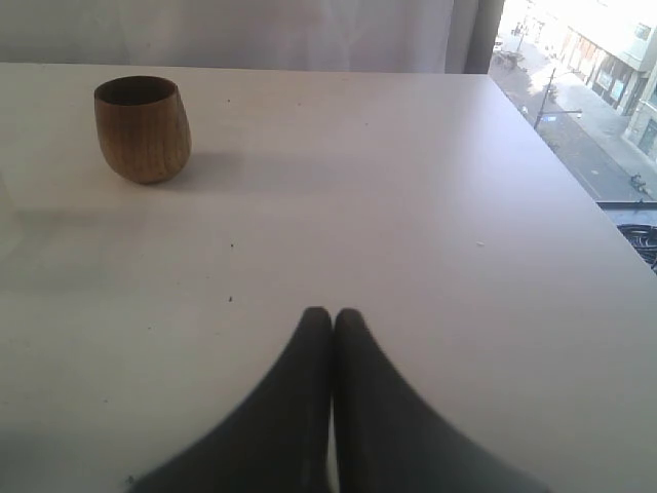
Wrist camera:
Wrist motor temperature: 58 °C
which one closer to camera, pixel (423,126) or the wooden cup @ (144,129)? the wooden cup @ (144,129)
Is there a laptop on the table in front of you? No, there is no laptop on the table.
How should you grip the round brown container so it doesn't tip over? Gently, around its sides
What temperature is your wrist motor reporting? 58 °C
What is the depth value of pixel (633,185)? 72.2 in
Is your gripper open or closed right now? Closed
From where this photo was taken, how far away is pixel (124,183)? 18.2 in
